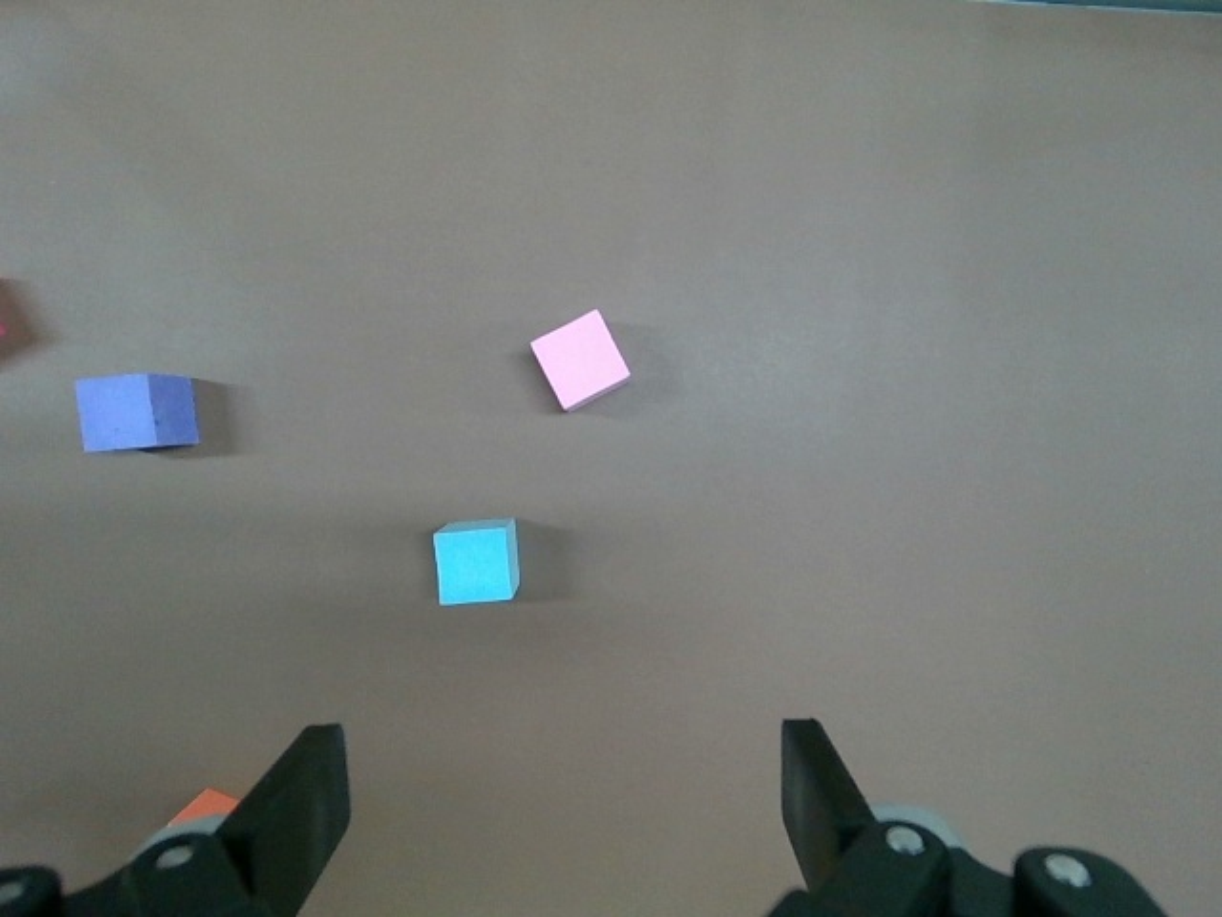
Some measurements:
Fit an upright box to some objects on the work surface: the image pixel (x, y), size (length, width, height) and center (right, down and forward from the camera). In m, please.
blue cube: [476, 560], [0.062, 0.060, 0.066], [-0.106, 0.083, 0.620] m

